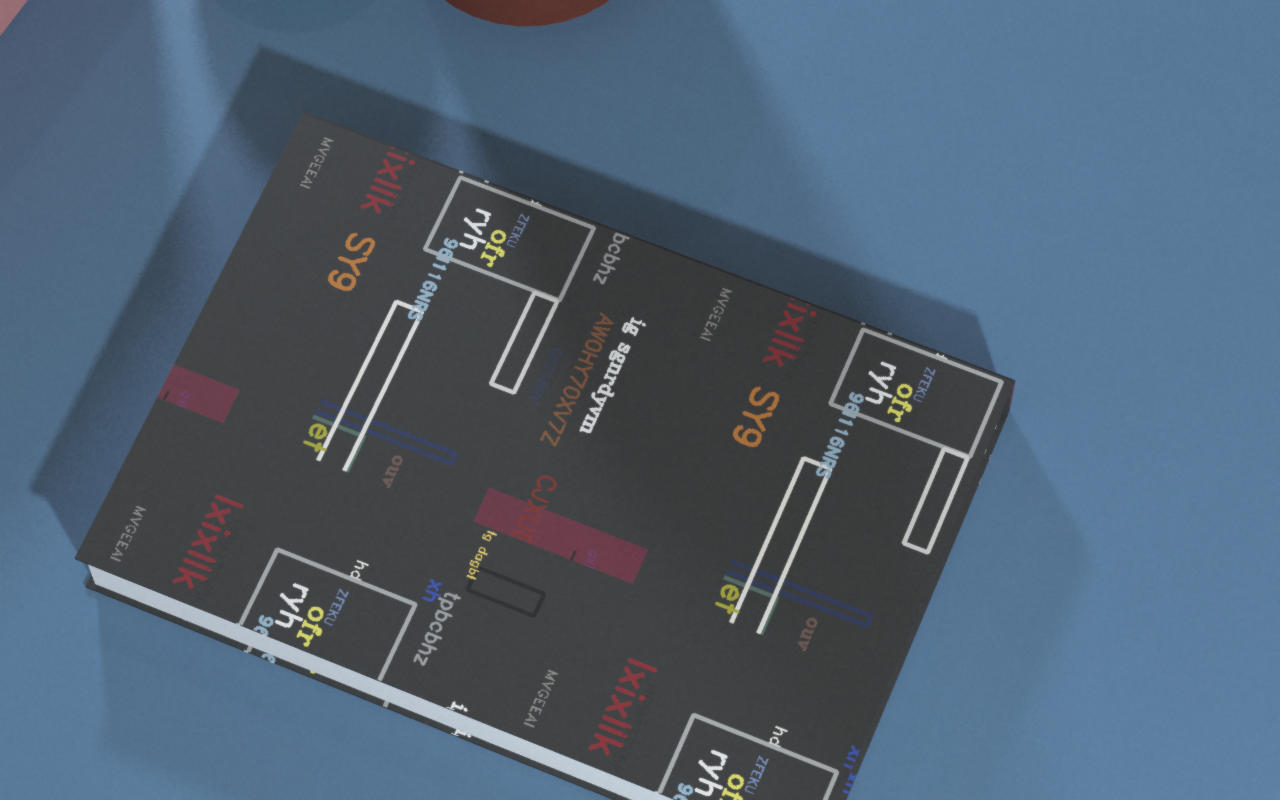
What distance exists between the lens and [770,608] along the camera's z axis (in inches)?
37.48

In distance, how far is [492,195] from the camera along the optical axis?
0.997 metres

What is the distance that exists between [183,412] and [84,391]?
0.037 m

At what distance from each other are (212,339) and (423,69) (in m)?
0.101

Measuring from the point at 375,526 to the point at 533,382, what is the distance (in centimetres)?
5.4

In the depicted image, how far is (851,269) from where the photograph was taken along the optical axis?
101.0 cm

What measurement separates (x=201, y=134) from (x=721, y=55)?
13.6 cm

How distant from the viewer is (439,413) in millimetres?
973

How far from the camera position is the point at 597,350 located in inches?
38.56

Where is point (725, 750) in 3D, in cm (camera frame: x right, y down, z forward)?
(2.0, 8.3, 93.8)

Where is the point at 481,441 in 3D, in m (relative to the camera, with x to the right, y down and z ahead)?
(-0.039, 0.010, 0.970)

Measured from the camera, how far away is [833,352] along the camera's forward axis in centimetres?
97.9

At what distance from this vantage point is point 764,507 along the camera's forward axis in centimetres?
96.2

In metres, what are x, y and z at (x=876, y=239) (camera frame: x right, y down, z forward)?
(0.060, -0.041, 1.013)

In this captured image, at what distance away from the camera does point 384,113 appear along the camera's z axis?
102.9cm

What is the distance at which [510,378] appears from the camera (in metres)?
0.976

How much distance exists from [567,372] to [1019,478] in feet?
0.379
